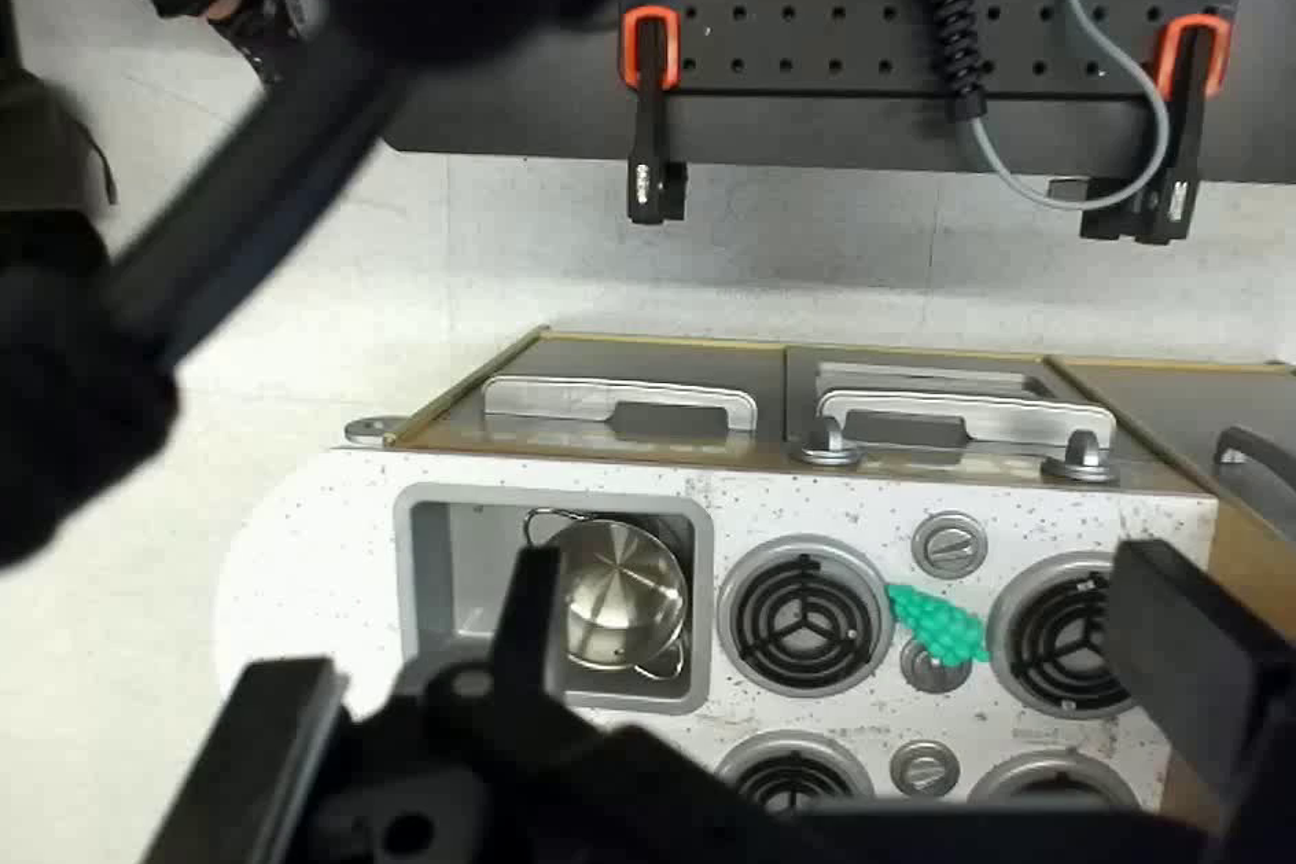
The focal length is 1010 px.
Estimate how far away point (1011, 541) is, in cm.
73.5
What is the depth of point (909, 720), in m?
0.790
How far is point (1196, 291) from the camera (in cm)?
120.9
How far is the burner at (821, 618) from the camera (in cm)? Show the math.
Physical size ≈ 12.1 cm
Edge pixels: (722, 618), (882, 618)
Apparent size = 882 - 722 = 160 px
Depth = focal length × physical size / apparent size = 1010 × 12.1 / 160 = 76.4 cm
